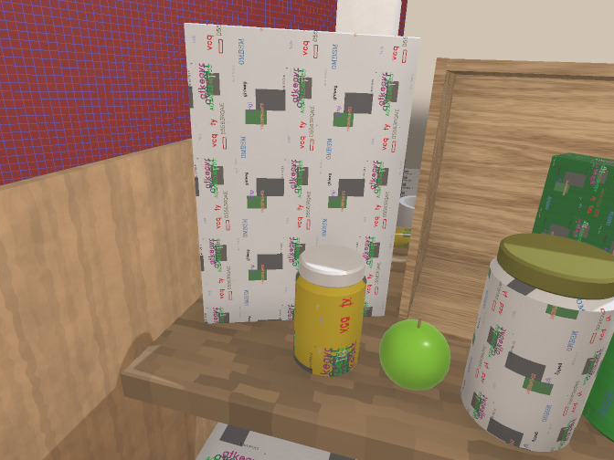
Operator: Checking: how far is the jar at (329, 309) from my camera right now? Use a full sentence.
Robot: Along the camera's viewing axis, the jar at (329, 309) is 31.9 centimeters out.
Operator: Is the point at (151, 230) less than 200 centimeters away from where the picture was taken?
Robot: Yes
Operator: Order the point at (528, 395) and the point at (423, 209) by distance to the camera: which is closest? Use a full sentence.
Robot: Looking at the point at (528, 395) and the point at (423, 209), what sits nearer the lens is the point at (528, 395).
Operator: what is distance of the box at (294, 158) to the camera
Use a full sentence.
Robot: Seen from the camera, the box at (294, 158) lies at a depth of 36.5 centimeters.
Operator: Measure the straight-line distance from the box at (294, 158) to the jar at (329, 309). Use a full sentence.
Robot: The segment joining the box at (294, 158) and the jar at (329, 309) has a length of 14.3 centimeters.
Operator: The point at (195, 451): how much farther than the point at (255, 157)? Use a full sentence.
Robot: Taking the point at (255, 157) as the reference, the point at (195, 451) is farther away by 73.4 centimeters.
Operator: Estimate the camera's range to the point at (312, 169). Use a full sentence.
Robot: The range from the camera to the point at (312, 169) is 37.1 centimeters.
Operator: What distance separates the point at (423, 209) from the point at (312, 169)? Use a full sentence.
Robot: Between the point at (423, 209) and the point at (312, 169), the distance is 11.3 centimeters.
